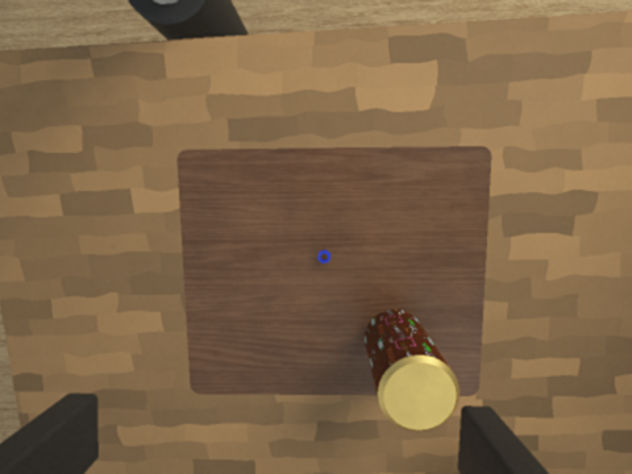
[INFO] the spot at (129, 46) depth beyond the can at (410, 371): 9.1 cm
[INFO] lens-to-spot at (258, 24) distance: 124.3 cm
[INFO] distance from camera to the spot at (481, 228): 40.0 cm
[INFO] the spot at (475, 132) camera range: 38.7 cm
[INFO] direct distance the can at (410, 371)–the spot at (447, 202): 18.9 cm
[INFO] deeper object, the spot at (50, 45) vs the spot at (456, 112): the spot at (50, 45)
